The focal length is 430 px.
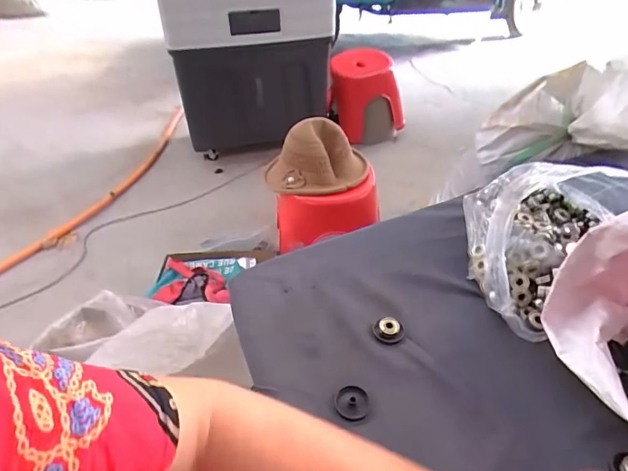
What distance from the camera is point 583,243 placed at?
0.43m

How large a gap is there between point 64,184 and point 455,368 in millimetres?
1602

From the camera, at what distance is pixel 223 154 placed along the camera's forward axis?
1.72 metres

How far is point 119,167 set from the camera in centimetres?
152.0

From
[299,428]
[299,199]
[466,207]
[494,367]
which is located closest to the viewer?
[299,428]

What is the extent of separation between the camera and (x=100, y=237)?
1.43 metres

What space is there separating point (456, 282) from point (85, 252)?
1.18 m

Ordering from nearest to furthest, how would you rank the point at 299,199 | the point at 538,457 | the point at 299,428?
the point at 299,428
the point at 538,457
the point at 299,199

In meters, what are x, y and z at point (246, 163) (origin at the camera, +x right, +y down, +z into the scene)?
(-0.265, -0.282, 1.663)

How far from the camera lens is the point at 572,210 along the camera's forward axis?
0.56m

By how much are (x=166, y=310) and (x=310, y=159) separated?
1.847ft

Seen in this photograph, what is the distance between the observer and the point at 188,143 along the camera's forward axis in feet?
5.45

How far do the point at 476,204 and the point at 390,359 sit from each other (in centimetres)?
25.2

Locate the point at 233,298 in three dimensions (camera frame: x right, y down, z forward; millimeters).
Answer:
(-94, 73, 496)

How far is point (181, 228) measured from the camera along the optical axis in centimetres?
149.4

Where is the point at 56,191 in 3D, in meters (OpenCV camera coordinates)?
(-0.948, -0.164, 1.571)

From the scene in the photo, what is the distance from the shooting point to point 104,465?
236 millimetres

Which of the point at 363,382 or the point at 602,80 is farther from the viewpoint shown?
the point at 602,80

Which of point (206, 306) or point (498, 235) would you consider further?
point (206, 306)

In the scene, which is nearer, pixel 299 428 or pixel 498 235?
pixel 299 428

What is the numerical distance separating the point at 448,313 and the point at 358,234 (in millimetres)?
168

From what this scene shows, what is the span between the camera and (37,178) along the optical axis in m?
1.64

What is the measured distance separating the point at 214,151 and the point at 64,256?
2.169ft
